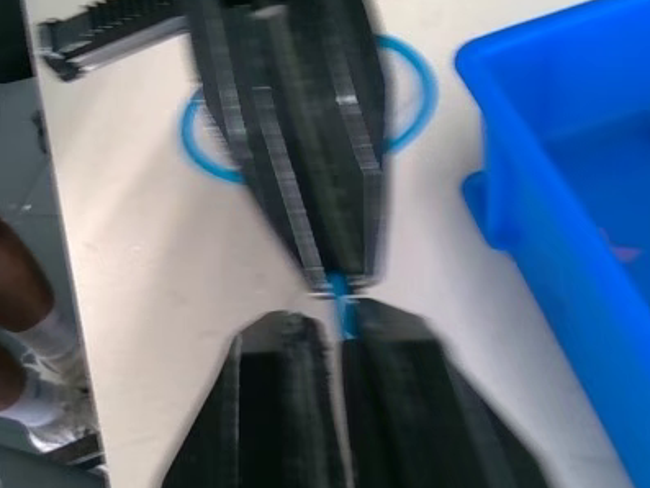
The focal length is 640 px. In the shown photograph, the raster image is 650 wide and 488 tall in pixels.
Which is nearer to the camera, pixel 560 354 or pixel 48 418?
pixel 560 354

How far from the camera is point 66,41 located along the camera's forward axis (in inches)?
6.63

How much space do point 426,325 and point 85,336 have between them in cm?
25.9

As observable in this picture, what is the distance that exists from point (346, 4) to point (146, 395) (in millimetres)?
212

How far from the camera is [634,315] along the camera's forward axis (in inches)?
6.86

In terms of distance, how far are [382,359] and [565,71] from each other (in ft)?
0.731

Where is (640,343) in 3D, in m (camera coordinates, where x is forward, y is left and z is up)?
(0.172, -0.083, -0.026)

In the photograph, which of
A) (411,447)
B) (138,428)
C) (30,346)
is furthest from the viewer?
(30,346)

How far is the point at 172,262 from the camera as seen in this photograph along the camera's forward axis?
32.6cm

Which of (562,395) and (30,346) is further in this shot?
(30,346)

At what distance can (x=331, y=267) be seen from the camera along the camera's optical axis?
0.352ft

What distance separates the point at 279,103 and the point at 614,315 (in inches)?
4.64

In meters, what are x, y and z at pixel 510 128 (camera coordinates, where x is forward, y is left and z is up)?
(0.216, -0.060, 0.037)

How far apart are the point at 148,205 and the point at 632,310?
0.260 metres

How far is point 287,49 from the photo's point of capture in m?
0.118

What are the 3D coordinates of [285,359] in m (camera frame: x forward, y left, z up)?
(0.074, 0.005, -0.013)

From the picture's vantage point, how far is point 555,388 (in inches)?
9.46

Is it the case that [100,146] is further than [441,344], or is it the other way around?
[100,146]

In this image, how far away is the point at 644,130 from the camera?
28.6cm

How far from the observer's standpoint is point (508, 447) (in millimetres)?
66

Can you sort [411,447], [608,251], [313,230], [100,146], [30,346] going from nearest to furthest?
[411,447], [313,230], [608,251], [100,146], [30,346]

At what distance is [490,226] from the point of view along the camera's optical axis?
259mm
